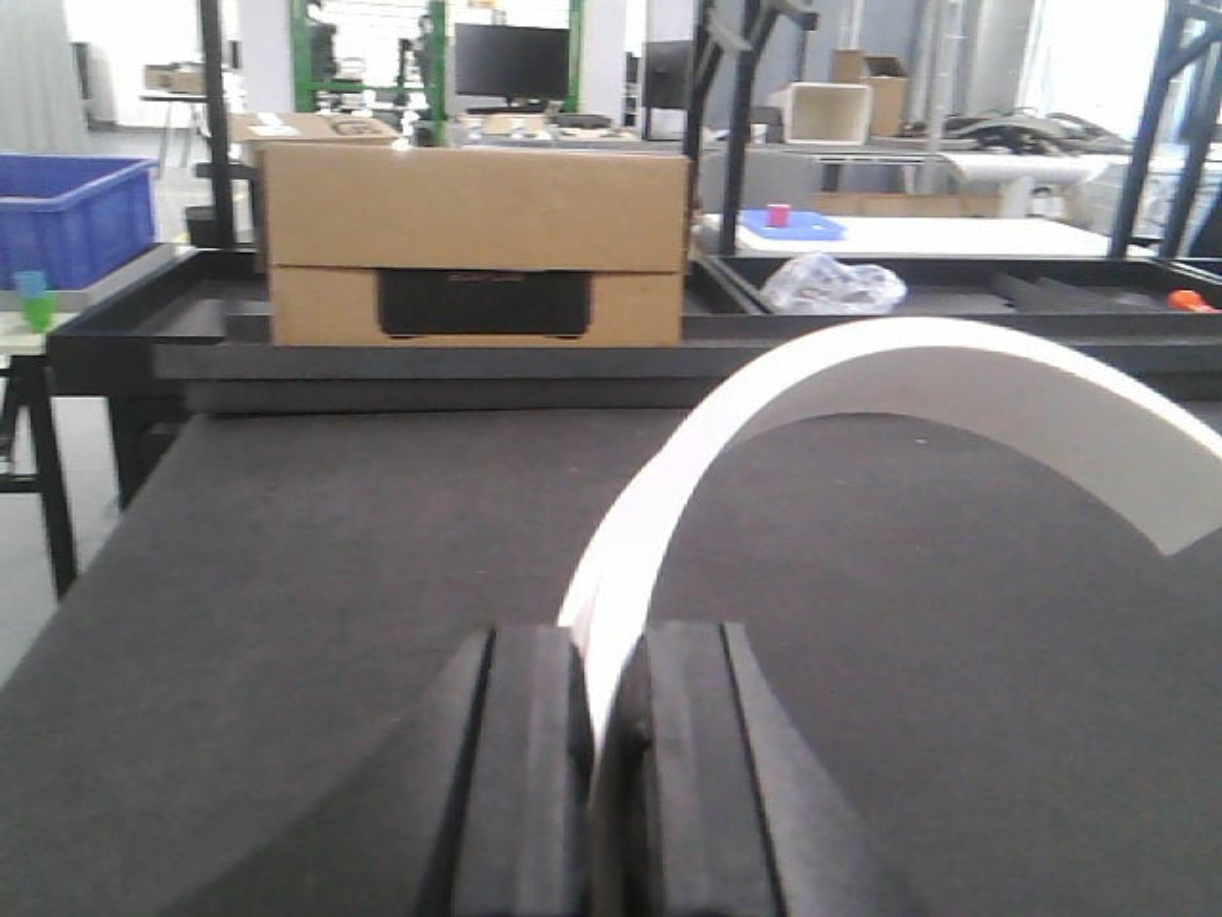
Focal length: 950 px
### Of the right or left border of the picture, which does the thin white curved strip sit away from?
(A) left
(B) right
(A) left

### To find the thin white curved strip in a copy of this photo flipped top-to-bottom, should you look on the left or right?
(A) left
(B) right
(B) right

